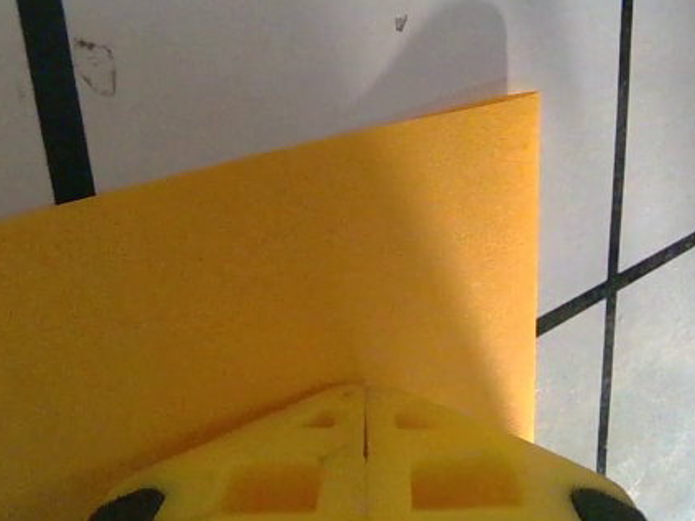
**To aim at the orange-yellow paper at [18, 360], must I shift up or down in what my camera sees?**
up

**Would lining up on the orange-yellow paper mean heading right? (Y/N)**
N

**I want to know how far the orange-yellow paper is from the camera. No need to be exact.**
6 cm

